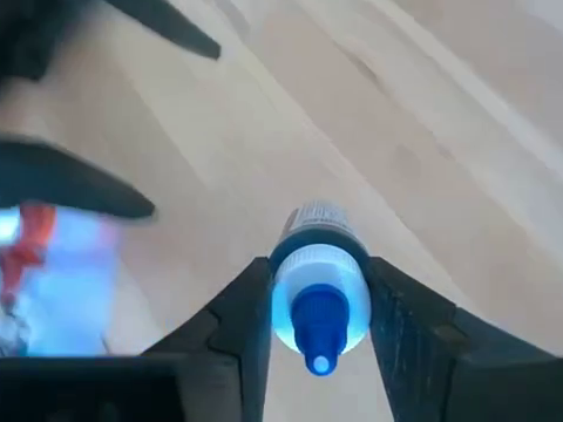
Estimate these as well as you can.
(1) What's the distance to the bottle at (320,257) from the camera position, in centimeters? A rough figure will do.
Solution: 9
